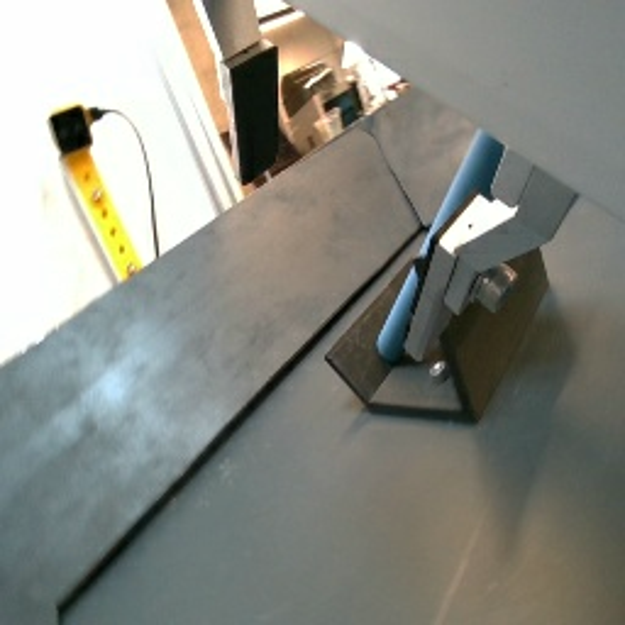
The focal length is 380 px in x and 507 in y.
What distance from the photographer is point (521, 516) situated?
0.495ft

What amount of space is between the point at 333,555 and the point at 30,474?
11.10 inches

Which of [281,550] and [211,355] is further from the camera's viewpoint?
[211,355]

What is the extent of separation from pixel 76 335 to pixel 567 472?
0.43 metres

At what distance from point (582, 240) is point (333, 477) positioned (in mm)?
230

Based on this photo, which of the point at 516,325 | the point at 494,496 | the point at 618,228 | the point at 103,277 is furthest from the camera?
the point at 103,277

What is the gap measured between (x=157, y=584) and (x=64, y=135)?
0.41 meters

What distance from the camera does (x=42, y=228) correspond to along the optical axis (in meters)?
0.48

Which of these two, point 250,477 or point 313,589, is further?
point 250,477

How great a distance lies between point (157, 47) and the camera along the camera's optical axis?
0.56 m

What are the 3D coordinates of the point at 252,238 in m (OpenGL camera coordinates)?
(-0.069, 0.076, -0.501)

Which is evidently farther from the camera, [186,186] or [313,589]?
[186,186]

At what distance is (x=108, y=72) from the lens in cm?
54.1

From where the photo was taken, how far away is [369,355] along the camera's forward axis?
0.28 meters

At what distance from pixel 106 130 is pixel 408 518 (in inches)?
21.82

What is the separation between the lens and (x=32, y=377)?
37.1 cm

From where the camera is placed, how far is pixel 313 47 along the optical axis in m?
3.27

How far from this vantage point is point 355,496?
0.693 feet

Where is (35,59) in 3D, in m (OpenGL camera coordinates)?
(-0.354, 0.251, -0.496)

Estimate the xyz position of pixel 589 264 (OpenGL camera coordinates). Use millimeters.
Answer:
(193, 26, -257)

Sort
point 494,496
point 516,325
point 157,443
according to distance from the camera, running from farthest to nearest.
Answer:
point 157,443 → point 516,325 → point 494,496

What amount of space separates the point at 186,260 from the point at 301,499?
306 millimetres

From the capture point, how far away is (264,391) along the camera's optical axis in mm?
392
